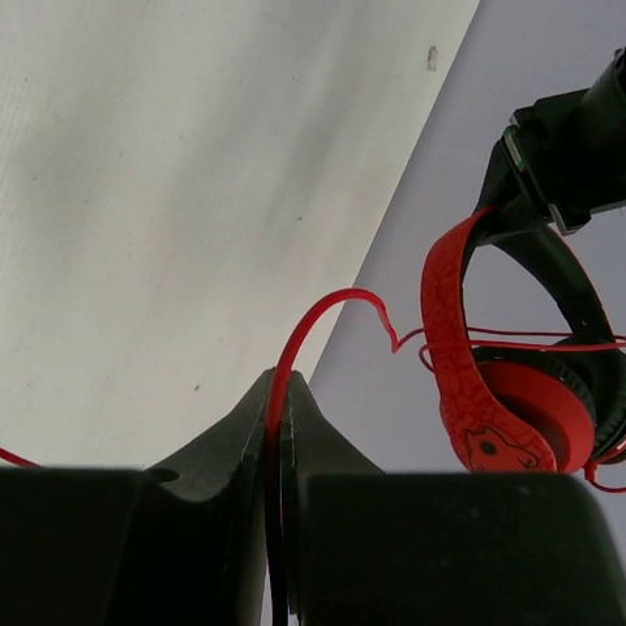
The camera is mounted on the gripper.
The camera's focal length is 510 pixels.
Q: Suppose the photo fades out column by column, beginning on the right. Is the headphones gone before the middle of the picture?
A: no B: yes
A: B: yes
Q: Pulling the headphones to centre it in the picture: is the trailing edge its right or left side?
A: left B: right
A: B: right
